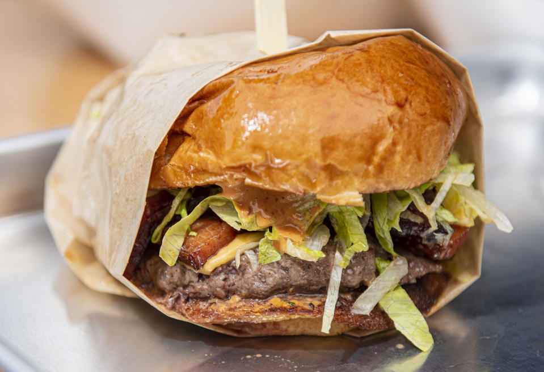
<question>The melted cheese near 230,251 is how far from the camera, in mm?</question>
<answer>271 millimetres</answer>
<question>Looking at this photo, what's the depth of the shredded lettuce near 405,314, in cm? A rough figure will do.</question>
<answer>27 centimetres</answer>
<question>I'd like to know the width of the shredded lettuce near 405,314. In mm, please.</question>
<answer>9 millimetres</answer>
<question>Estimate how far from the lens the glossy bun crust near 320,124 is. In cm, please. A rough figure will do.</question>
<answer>24 centimetres</answer>
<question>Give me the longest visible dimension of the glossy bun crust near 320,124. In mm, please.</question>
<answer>95 millimetres</answer>
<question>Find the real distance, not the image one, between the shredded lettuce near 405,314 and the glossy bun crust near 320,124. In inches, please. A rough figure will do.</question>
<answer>3 inches</answer>
